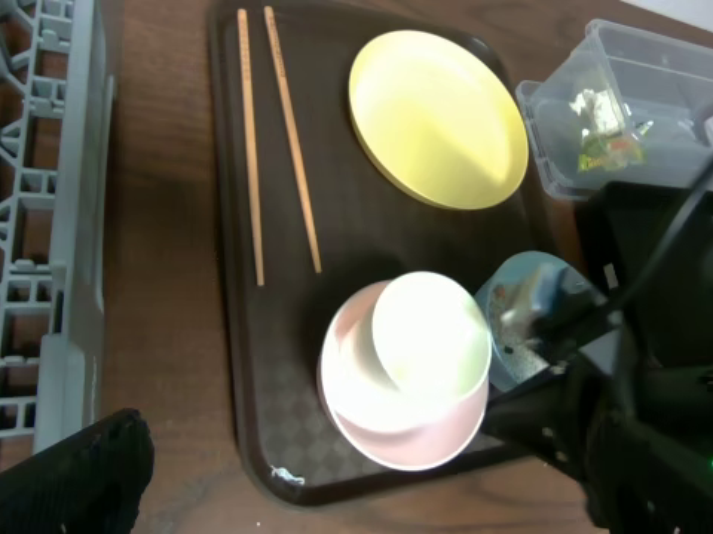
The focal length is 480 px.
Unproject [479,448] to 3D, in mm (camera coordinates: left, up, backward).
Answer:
(-92, -137, -361)

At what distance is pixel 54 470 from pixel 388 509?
0.291 m

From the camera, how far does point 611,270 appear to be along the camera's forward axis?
446mm

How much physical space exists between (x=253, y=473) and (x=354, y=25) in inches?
15.18

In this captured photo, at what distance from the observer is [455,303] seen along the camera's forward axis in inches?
11.31

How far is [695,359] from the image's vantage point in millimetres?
485

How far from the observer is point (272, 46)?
402 millimetres

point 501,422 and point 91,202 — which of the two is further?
point 501,422

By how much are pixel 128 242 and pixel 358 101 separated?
21.8cm

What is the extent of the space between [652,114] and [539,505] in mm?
488

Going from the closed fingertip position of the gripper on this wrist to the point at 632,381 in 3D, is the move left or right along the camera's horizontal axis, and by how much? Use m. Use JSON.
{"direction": "right", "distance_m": 0.143}

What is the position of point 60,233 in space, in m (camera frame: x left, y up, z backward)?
(0.127, 0.014, -0.207)

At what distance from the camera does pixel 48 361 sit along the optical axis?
191 millimetres

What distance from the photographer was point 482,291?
1.244 feet

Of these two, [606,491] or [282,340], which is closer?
[606,491]

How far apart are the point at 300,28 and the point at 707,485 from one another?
43.9 centimetres

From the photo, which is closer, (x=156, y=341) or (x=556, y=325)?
(x=556, y=325)

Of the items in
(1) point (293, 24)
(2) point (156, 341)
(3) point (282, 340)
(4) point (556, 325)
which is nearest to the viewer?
(4) point (556, 325)

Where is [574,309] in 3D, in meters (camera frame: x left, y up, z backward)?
(-0.106, -0.021, -0.231)

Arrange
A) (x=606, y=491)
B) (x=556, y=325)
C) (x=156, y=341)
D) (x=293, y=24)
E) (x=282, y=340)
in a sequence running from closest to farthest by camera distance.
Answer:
(x=606, y=491) < (x=556, y=325) < (x=156, y=341) < (x=282, y=340) < (x=293, y=24)

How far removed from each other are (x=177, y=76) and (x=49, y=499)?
0.356 metres

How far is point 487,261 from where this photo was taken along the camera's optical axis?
1.380 feet

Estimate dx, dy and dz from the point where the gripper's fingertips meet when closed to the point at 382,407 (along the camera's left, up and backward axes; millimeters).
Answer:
(-15, -51, -196)

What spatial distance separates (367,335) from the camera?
267 millimetres

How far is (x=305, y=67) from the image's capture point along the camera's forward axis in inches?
16.11

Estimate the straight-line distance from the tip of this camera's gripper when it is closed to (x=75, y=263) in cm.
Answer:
17.1

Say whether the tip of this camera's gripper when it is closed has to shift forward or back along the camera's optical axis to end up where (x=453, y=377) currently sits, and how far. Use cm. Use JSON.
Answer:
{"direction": "forward", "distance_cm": 17.6}
